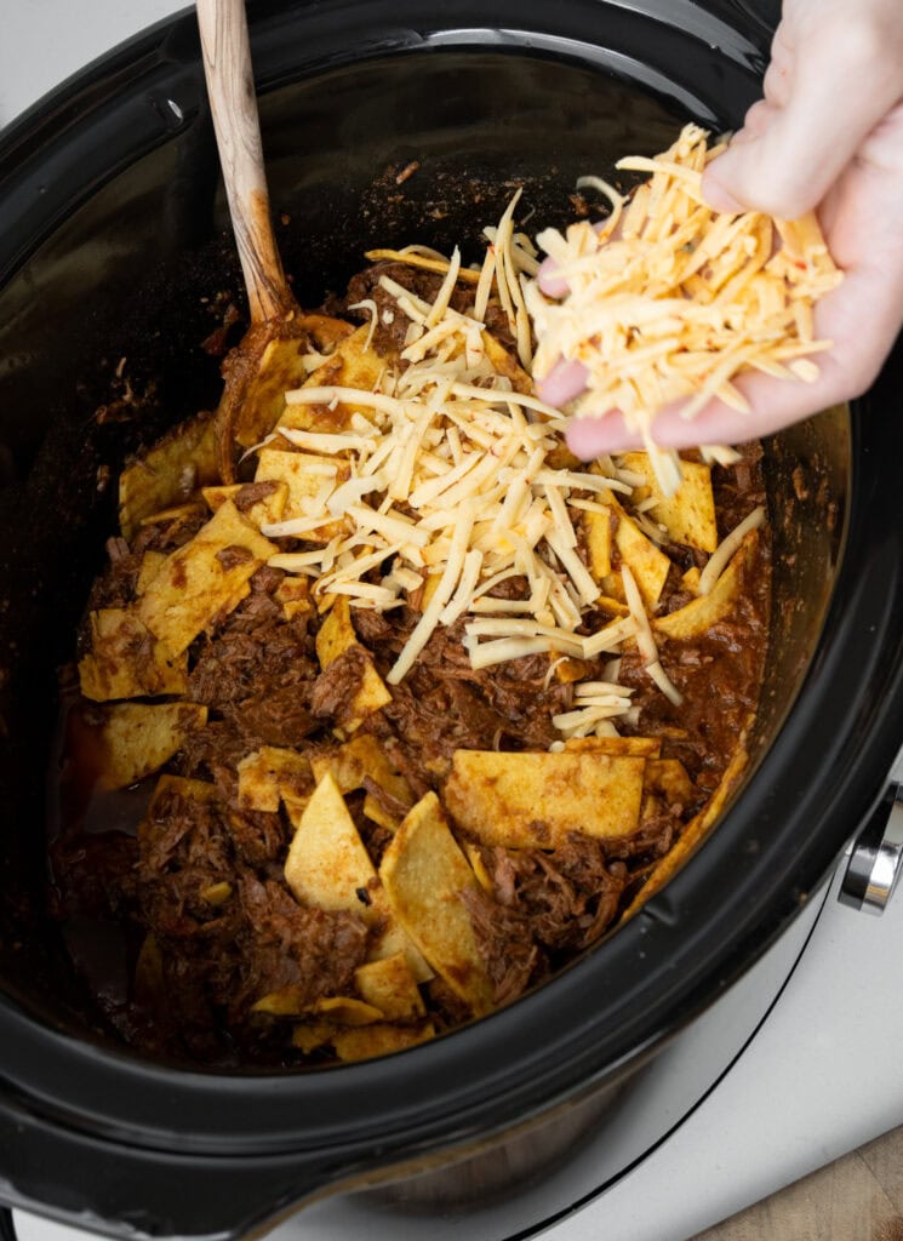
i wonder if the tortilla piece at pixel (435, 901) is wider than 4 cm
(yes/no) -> No
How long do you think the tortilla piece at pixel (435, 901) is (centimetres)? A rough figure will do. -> 6
